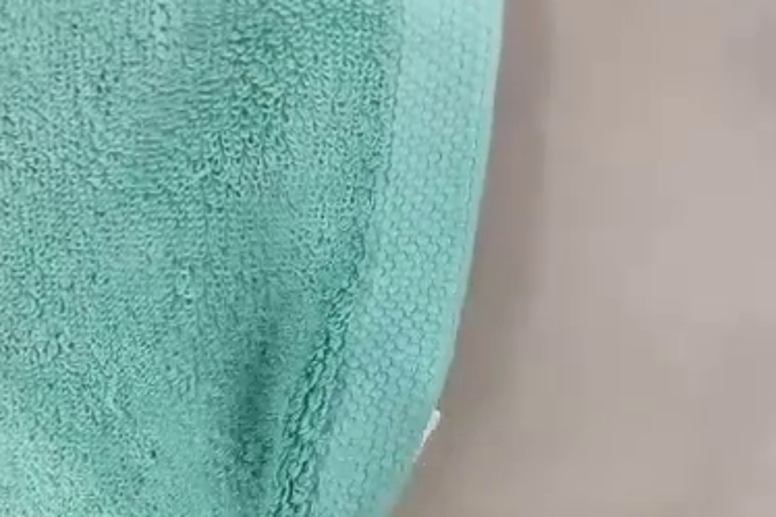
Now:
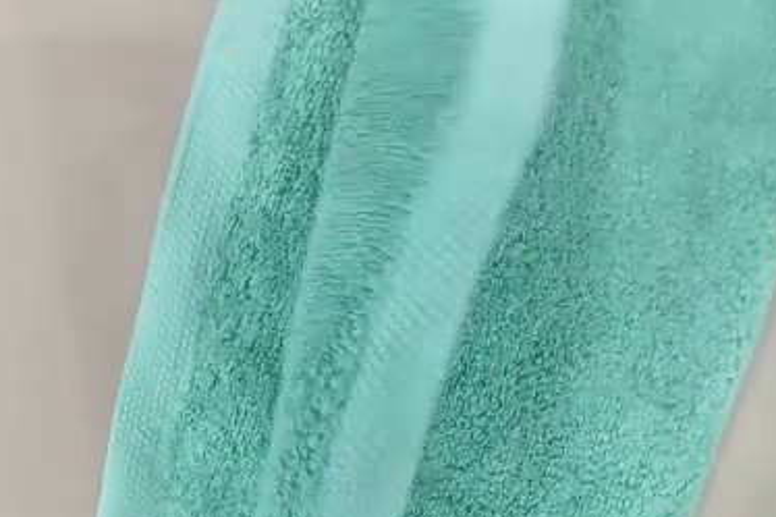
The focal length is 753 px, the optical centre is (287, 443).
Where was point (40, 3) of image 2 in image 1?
out of view
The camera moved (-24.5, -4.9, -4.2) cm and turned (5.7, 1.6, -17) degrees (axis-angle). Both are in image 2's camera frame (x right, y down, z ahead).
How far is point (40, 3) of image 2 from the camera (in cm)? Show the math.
Match in image 1: out of view, so can't triangulate
Depth ≈ 18.9 cm
